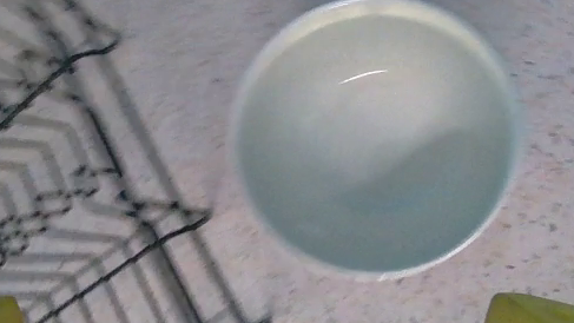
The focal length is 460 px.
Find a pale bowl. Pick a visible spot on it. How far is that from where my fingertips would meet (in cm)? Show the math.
Where the fingertips would meet: at (252, 319), depth ≈ 9.3 cm
Pale bowl: at (377, 134), depth ≈ 26.9 cm
Forward = object depth - fingertip depth = 26.9 - 9.3 = 17.6 cm
Right of the fingertips ≈ 7.5 cm
Down from the fingertips ≈ -4.2 cm
Straight-line distance = sqrt(forward^2 + right^2 + down^2) = sqrt(17.6^2 + 7.5^2 + (-4.2)^2) = 19.6 cm
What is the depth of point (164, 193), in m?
0.322
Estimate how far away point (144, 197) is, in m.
0.328
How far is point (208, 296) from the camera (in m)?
0.302
